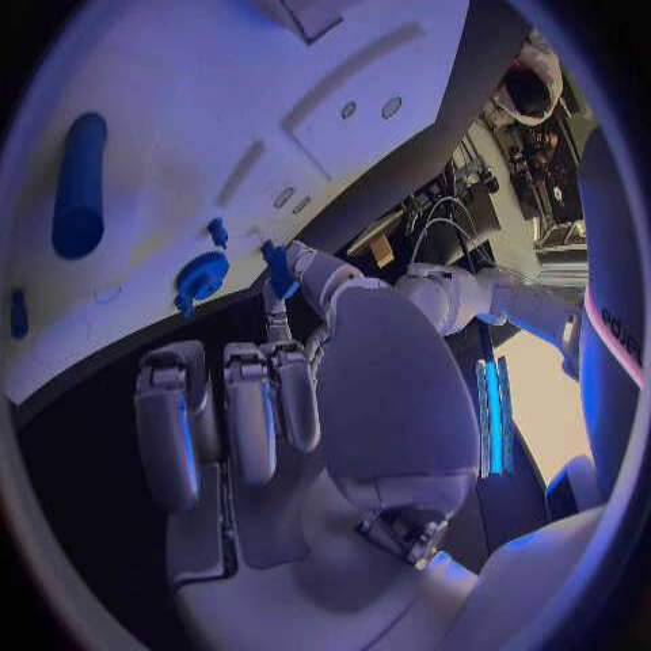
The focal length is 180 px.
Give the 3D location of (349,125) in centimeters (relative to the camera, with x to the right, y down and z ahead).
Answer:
(2.3, -12.7, 11.1)

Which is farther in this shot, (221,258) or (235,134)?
(221,258)

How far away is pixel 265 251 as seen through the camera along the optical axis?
0.23 meters

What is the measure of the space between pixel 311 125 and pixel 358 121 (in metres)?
0.05

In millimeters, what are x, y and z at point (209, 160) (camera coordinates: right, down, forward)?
(-64, -76, 78)

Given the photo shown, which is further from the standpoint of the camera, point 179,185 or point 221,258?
point 221,258

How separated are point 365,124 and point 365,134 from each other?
0.64 inches

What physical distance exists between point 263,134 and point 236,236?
101 millimetres

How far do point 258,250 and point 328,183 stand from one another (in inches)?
4.56

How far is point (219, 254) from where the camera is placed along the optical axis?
16.7cm

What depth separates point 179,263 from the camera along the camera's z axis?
13.5cm

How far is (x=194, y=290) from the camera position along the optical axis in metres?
0.17

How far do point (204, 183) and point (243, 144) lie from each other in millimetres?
32

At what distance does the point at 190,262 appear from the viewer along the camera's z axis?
0.15 metres

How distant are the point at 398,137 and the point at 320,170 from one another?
0.343 ft

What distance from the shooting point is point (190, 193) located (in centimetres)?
8.7

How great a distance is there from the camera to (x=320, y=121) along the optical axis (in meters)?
0.10

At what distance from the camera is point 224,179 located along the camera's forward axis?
0.10m

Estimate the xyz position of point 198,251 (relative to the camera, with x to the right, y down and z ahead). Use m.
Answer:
(-0.114, -0.055, 0.144)

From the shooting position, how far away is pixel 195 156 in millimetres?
69
